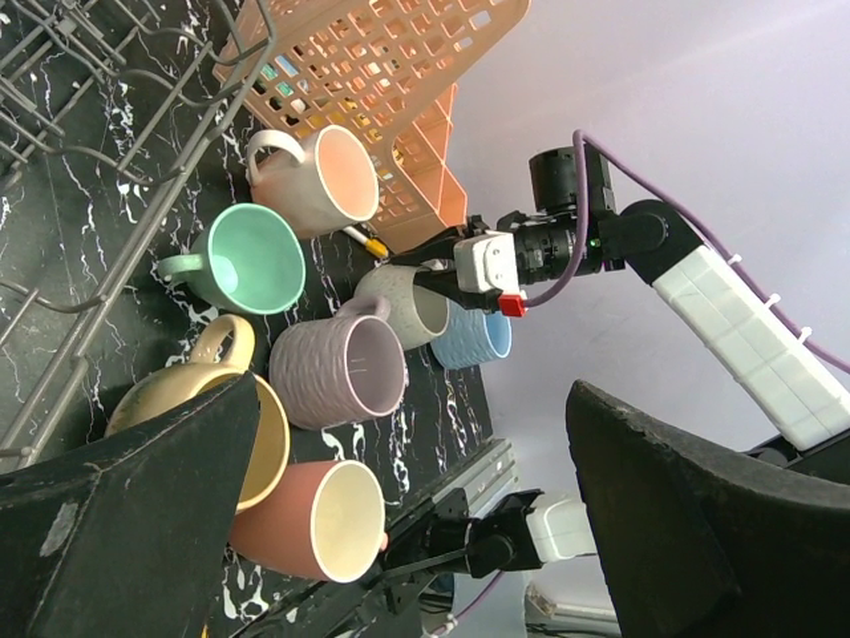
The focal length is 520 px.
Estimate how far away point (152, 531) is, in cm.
9.1
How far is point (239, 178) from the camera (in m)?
0.470
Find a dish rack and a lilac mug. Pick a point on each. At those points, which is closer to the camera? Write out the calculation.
Dish rack: pixel (67, 27), depth ~ 35.1 cm
Lilac mug: pixel (338, 371), depth ~ 42.0 cm
Comparison: 35.1 < 42.0
Answer: dish rack
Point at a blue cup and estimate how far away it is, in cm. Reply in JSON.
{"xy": [476, 338], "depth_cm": 68.0}
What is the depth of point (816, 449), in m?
0.399
